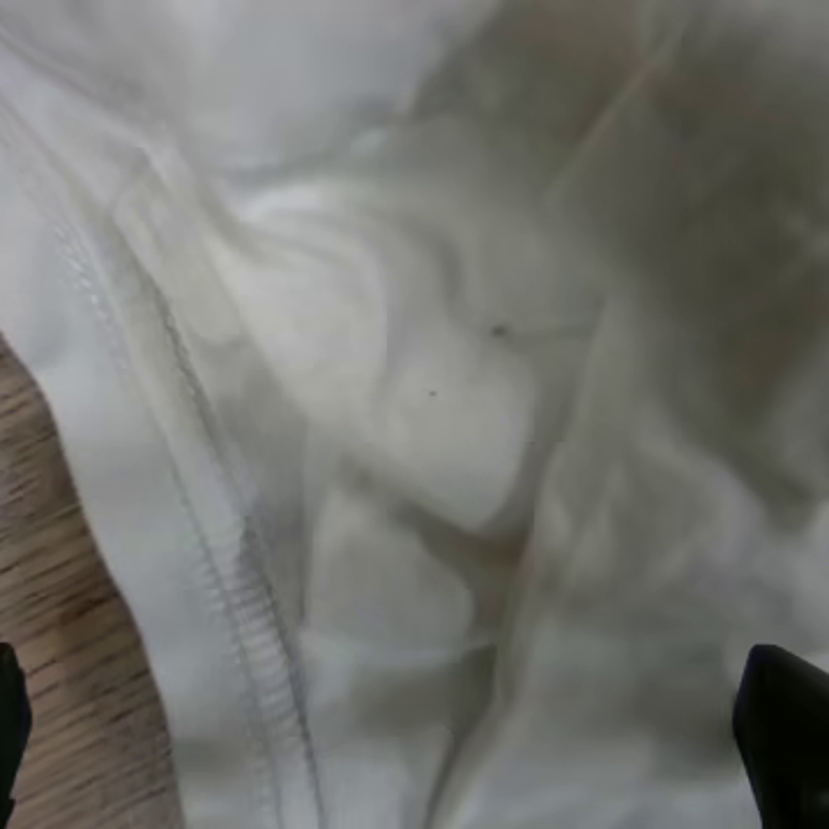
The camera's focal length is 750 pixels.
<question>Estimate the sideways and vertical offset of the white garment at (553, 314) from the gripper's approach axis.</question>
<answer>25 millimeters to the right; 37 millimeters up</answer>
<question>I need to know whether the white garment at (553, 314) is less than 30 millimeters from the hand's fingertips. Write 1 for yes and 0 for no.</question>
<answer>0</answer>
